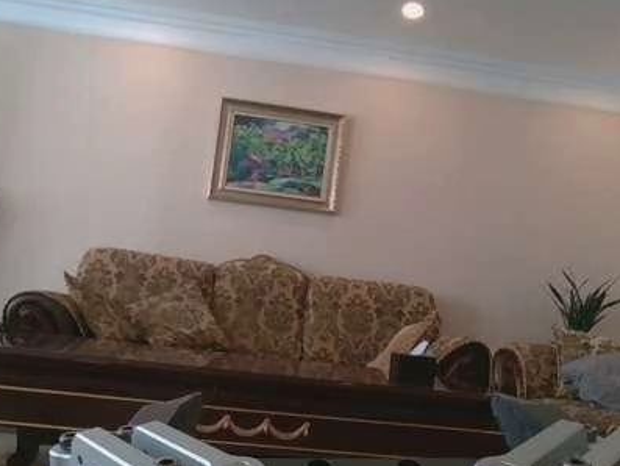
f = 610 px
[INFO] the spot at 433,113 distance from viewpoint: 13.0 ft
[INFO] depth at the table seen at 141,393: 5.3 ft
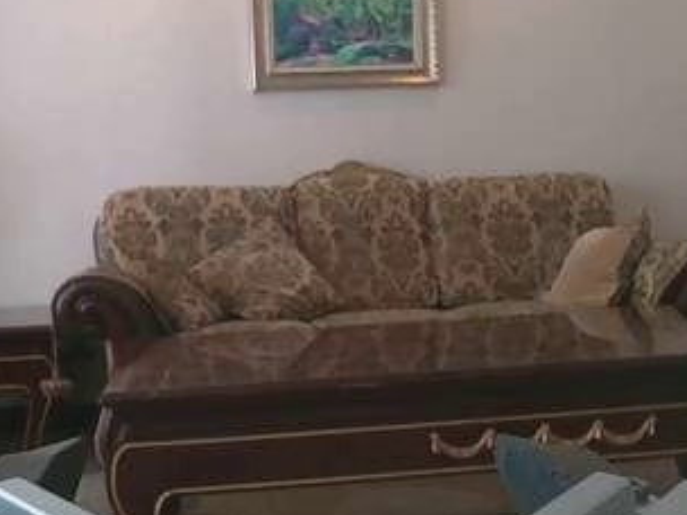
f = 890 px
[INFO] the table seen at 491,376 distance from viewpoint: 5.6 ft
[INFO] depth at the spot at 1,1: 11.3 ft
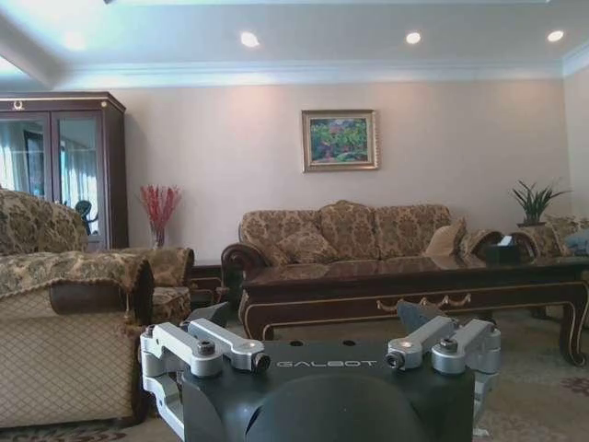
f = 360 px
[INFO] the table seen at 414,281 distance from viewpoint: 5.4 ft
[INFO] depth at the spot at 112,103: 10.7 ft
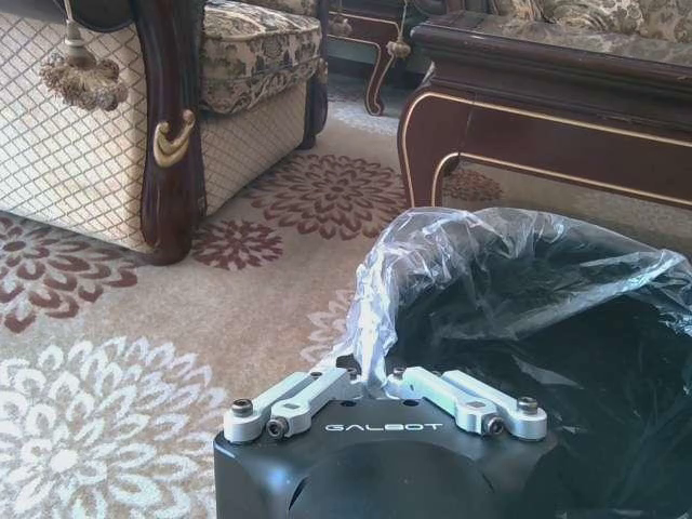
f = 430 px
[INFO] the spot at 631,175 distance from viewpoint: 2.3 ft
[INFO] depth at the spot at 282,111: 4.0 ft
